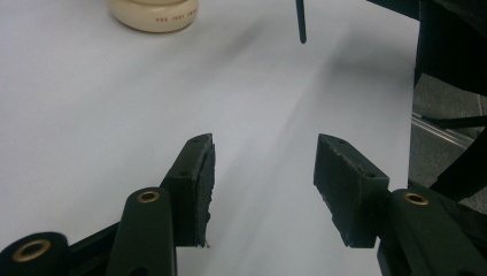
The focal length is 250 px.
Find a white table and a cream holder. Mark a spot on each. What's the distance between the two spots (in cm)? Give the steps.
White table: pixel (105, 104), depth ~ 21.4 cm
Cream holder: pixel (155, 15), depth ~ 25.8 cm
Offset in the image plane ~ 10.2 cm
Depth offset = 25.8 - 21.4 = 4.4 cm
Total distance = sqrt(offset in the image plane**2 + depth offset**2) = sqrt(10.2**2 + 4.4**2) = 11.1 cm
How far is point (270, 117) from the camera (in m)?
0.239
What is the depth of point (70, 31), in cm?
25.9
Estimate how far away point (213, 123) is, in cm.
22.2
